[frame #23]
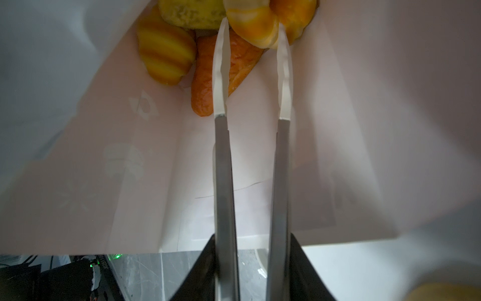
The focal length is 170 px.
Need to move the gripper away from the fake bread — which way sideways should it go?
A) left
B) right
B
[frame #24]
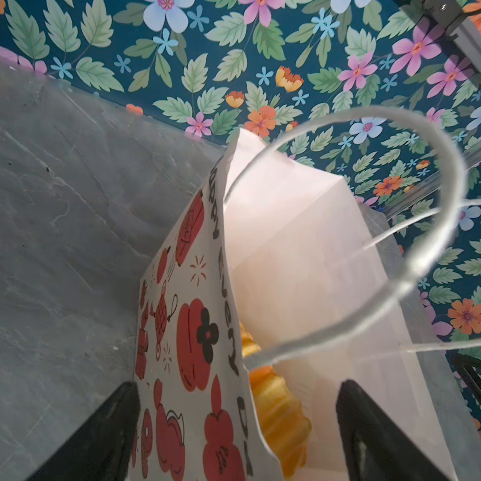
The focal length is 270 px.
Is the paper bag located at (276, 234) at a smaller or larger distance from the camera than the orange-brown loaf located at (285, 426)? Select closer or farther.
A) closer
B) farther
B
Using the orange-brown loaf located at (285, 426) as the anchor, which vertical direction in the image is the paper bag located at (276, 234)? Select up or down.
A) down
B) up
B
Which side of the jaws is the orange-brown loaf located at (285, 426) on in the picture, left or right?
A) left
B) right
B
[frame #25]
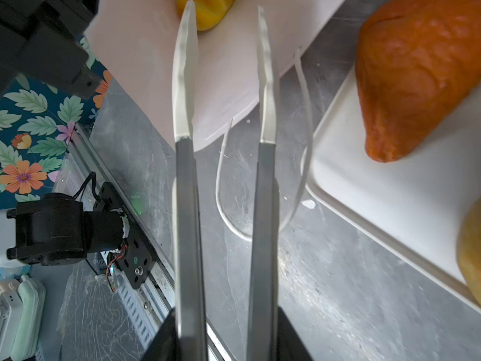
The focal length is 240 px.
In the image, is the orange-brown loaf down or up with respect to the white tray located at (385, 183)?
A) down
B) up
B
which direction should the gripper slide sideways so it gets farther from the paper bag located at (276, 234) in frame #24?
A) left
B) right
A
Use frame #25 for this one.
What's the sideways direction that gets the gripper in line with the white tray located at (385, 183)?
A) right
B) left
A
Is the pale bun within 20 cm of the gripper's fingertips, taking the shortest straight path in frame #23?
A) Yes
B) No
A
